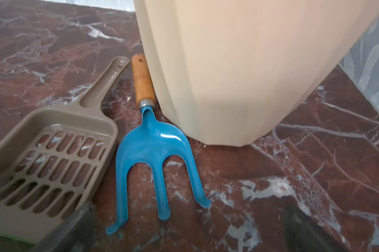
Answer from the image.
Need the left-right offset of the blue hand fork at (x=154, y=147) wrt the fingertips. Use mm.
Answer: left 33 mm
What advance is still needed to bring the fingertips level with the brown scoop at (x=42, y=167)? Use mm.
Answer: 61 mm
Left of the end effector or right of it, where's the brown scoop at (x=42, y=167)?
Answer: left
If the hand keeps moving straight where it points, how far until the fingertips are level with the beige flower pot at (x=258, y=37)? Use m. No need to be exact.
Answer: 0.04 m
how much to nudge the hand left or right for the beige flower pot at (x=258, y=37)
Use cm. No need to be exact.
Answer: right 4 cm
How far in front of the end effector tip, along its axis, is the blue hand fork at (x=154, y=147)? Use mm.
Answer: 84 mm
